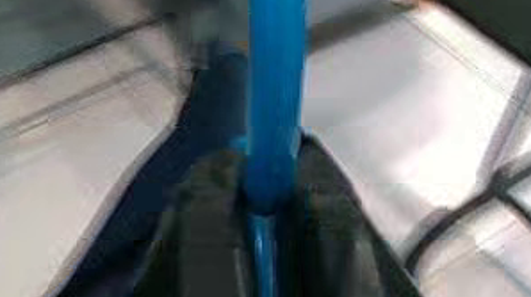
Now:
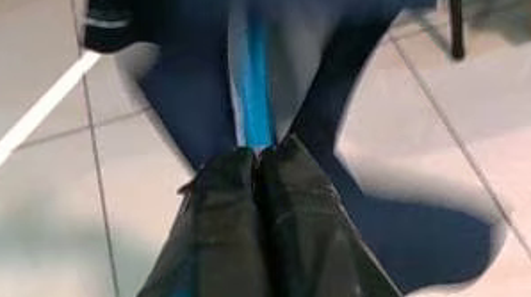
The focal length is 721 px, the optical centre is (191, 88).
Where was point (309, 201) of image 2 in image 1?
on the gripper
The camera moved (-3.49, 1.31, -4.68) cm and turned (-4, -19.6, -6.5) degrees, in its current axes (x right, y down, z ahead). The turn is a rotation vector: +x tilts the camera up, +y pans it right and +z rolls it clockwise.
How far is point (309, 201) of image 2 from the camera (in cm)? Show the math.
Match in image 1: it moves with the camera, so can't triangulate
Depth by eye ≈ 7.9 cm
